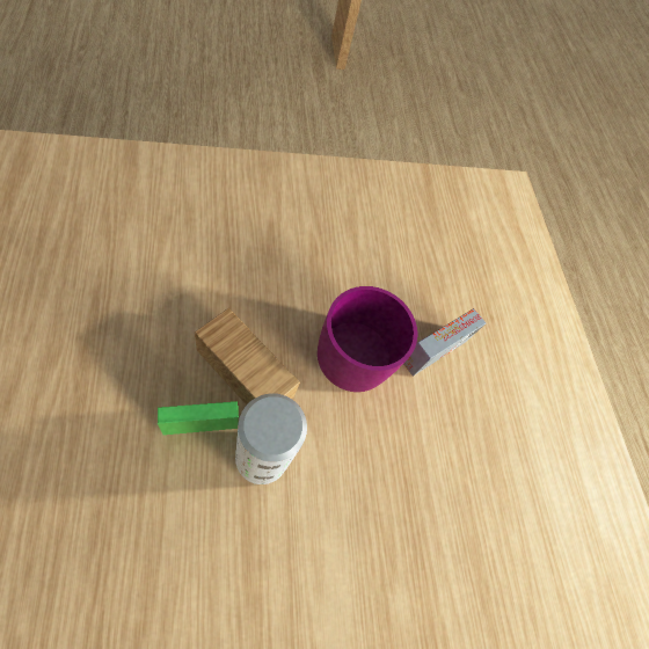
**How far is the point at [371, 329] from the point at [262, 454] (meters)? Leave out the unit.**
0.251

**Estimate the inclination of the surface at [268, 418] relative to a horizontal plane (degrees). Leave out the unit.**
0

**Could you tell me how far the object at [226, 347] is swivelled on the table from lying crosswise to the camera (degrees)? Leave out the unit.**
45

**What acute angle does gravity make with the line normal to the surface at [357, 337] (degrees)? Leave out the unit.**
0

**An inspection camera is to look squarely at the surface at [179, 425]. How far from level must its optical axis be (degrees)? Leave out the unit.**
2

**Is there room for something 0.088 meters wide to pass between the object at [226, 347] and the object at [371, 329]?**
Nope

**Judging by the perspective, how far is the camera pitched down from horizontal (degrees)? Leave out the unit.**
62

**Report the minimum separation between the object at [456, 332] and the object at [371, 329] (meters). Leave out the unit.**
0.009

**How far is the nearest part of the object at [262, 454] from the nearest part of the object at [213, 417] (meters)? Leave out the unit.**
0.013

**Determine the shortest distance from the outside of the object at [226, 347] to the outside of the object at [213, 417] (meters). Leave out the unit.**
0.014

